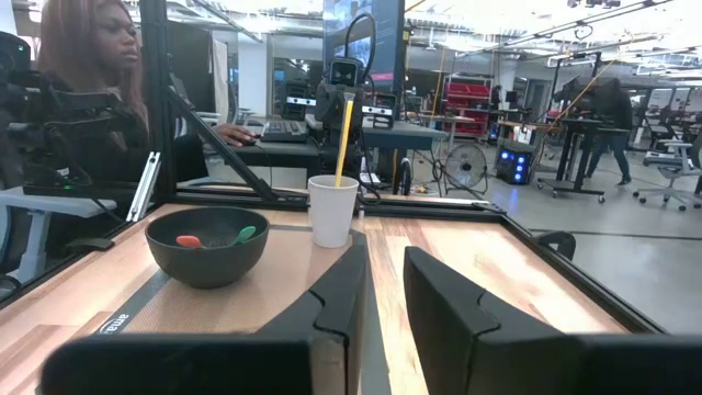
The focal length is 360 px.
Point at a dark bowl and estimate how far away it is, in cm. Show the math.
Pixel: (208, 268)
Opposite edges: (150, 247), (263, 247)
Span in pixels = 263 - 150 = 113 px
Physical span: about 12.7 cm
Depth = focal length * physical span / span in pixels = 360 * 12.7 / 113 = 40.5 cm
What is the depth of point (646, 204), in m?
4.792
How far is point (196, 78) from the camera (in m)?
3.449
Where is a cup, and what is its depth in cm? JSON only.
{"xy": [332, 199], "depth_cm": 56.3}
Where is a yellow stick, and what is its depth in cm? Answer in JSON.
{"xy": [349, 102], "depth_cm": 49.9}
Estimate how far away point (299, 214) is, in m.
0.747
